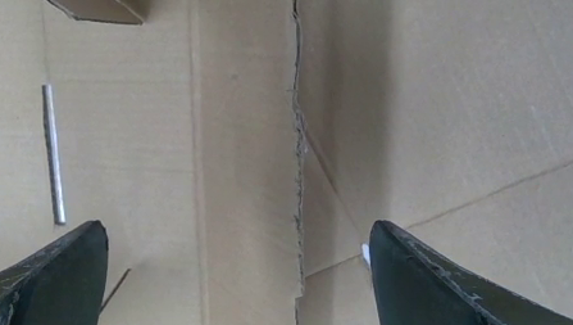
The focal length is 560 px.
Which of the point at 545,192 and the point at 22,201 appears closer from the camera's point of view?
the point at 545,192

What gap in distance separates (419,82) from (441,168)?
0.03 metres

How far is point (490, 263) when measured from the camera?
21.2 centimetres

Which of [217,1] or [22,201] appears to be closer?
[217,1]

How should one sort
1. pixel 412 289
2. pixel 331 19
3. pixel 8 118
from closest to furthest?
1. pixel 412 289
2. pixel 331 19
3. pixel 8 118

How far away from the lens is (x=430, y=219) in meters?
0.21

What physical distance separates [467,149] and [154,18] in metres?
0.12

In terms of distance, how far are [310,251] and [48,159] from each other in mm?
115

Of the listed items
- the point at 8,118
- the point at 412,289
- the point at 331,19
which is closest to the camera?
the point at 412,289

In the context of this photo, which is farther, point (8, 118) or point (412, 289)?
point (8, 118)

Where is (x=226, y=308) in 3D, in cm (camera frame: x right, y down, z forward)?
(-2.5, 6.0, 22.6)

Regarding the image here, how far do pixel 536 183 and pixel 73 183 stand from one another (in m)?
0.18

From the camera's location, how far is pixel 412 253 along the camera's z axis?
0.389 ft

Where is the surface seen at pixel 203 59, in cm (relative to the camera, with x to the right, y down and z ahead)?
(-3.2, -3.9, 20.7)

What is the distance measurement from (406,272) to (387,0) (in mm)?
109

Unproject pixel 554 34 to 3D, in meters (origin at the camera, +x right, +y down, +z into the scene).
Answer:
(0.088, -0.042, 0.187)

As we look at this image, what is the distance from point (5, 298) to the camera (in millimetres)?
88

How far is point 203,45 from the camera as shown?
0.21 m

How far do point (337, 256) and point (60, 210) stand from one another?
0.386 ft

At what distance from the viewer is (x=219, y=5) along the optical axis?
200mm

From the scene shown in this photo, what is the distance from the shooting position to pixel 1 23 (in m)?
0.21

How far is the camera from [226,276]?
22.4 centimetres

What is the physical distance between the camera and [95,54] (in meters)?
0.21
